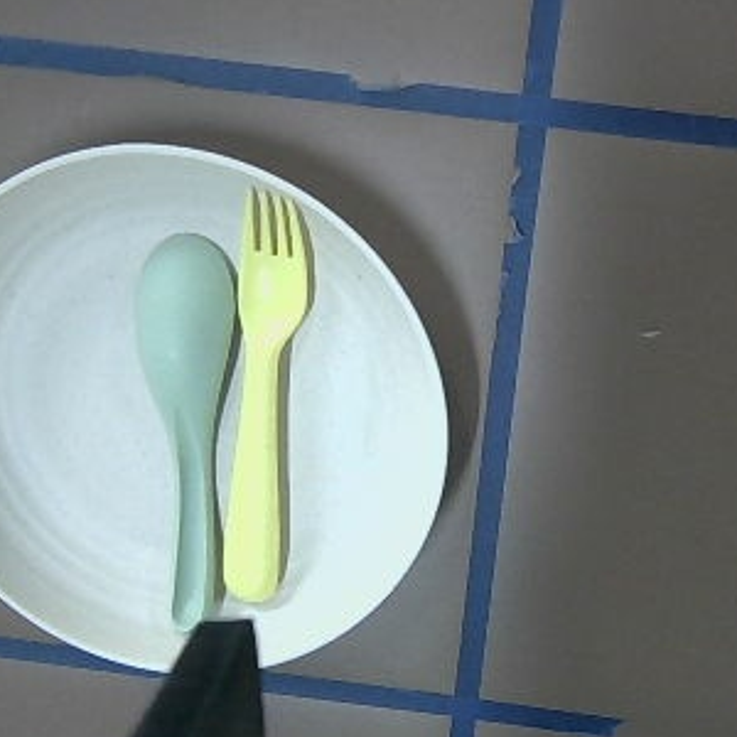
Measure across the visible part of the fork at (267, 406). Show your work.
Actual size ≈ 15.1 cm
Edge pixels: (256, 601), (280, 196)
Size in pixels = √((280 − 256)² + (601 − 196)²) = 406 px
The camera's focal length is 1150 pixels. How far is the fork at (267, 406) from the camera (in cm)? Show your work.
Depth = focal length × actual size ÷ size in pixels = 1150 × 15.1 ÷ 406 = 42.8 cm
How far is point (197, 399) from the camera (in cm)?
41.1
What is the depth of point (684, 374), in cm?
41.2
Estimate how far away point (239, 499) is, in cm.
42.3
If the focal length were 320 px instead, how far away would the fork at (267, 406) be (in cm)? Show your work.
Depth = focal length × actual size ÷ size in pixels = 320 × 15.1 ÷ 406 = 11.9 cm
